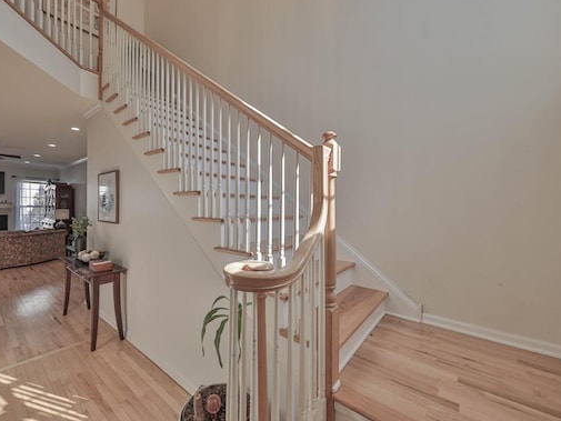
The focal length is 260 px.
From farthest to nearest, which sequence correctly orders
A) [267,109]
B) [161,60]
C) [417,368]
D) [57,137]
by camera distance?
[57,137] > [267,109] > [161,60] > [417,368]

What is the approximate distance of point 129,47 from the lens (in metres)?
2.55

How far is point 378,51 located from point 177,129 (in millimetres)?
1683

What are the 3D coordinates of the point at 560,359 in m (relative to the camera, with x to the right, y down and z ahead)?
(1.55, 0.84, 1.63)

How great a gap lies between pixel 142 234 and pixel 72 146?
3966 mm

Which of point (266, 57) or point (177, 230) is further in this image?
point (266, 57)

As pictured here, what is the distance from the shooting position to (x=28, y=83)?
2.46 metres

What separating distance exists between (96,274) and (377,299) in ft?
8.17

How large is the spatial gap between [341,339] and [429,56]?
1964 mm

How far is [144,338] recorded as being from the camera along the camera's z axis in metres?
2.34

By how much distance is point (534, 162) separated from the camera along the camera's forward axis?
1.69 meters

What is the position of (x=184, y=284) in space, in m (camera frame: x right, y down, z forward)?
(-0.75, 0.58, 1.98)

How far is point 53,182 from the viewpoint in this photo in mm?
7007

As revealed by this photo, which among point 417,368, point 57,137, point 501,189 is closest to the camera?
point 417,368

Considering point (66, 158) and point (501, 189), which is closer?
point (501, 189)

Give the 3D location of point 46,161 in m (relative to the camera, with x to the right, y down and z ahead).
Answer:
(-6.40, -1.32, 6.61)

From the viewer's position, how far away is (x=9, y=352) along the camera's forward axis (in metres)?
2.16

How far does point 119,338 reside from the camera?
100 inches

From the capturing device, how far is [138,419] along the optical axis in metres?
1.63

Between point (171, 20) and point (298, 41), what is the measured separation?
8.62ft

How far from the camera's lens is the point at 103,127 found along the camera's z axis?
2999 mm

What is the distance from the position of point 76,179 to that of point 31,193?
192 centimetres

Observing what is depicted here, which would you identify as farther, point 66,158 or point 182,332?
point 66,158
